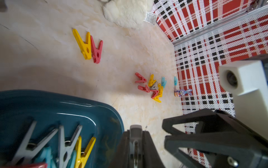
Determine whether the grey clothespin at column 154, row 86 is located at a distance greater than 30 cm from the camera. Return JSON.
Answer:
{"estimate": true}
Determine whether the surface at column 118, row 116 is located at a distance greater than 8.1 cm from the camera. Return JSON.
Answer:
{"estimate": true}
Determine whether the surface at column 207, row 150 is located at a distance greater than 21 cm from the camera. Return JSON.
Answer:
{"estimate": false}
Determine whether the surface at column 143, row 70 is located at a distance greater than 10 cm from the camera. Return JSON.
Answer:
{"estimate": true}
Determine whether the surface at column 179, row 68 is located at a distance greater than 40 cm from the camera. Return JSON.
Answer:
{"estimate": true}
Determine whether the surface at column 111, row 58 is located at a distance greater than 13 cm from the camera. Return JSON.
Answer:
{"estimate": true}
